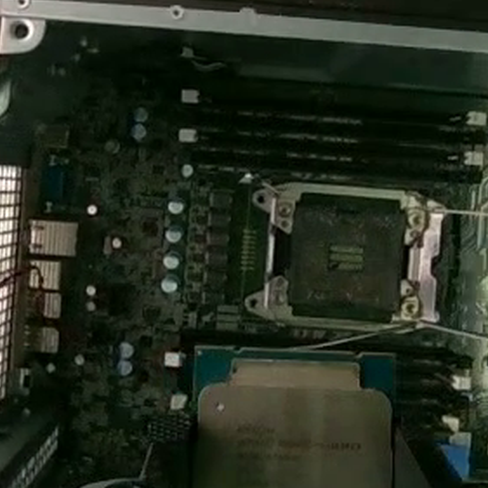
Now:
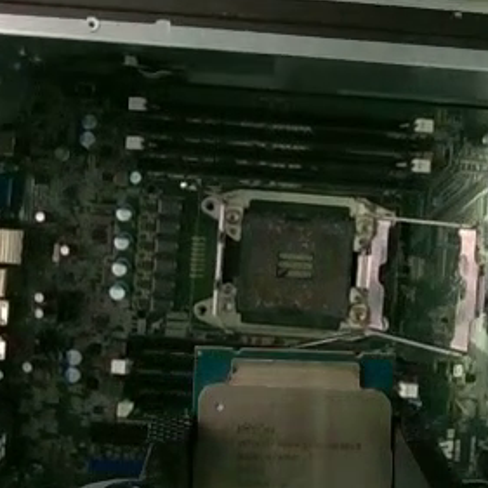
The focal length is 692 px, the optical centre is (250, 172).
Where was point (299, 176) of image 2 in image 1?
[350, 169]
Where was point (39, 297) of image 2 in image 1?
[90, 290]
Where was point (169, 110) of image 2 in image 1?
[220, 103]
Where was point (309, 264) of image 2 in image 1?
[360, 257]
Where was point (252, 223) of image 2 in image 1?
[303, 216]
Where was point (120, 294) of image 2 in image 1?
[172, 287]
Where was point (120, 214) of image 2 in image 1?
[172, 207]
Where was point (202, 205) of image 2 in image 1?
[253, 198]
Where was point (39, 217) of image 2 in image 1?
[90, 210]
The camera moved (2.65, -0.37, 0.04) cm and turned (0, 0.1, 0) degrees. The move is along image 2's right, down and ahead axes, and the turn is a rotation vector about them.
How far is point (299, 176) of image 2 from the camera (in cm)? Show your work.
In image 1: (350, 169)
Lens distortion: small
Corrected for the turn = (350, 169) rotated by (0, -0.1, 0) degrees = (349, 169)
Parallax in x = 349 - 299 = 50 px
Pixels from centre = 349 - 250 = 99 px
Depth = (focal length * move right - pixels from centre * move ahead) / parallax = (692 * 2.65 - 99 * 0.04) / 50 = (1833.8 - 3.96) / 50 = 1829.84 / 50 = 36.6 cm
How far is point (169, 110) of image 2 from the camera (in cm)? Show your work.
In image 1: (220, 103)
Lens distortion: small
Corrected for the turn = (220, 103) rotated by (0, -0.1, 0) degrees = (219, 103)
Parallax in x = 219 - 169 = 50 px
Pixels from centre = 219 - 250 = -31 px
Depth = (focal length * move right - pixels from centre * move ahead) / parallax = (692 * 2.65 - (-31) * 0.04) / 50 = (1833.8 - (-1.24)) / 50 = 1835.04 / 50 = 36.7 cm
